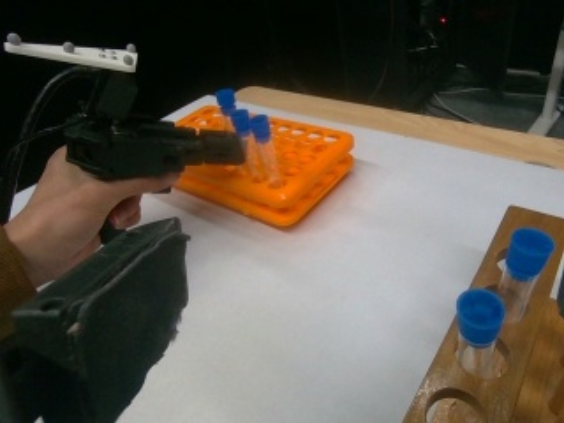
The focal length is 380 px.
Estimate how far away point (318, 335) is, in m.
0.28
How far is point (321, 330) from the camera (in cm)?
28.2
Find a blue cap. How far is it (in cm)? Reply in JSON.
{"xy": [480, 304], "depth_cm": 14.1}
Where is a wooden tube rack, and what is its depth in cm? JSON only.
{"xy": [455, 397], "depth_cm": 15.6}
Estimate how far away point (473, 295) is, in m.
0.14
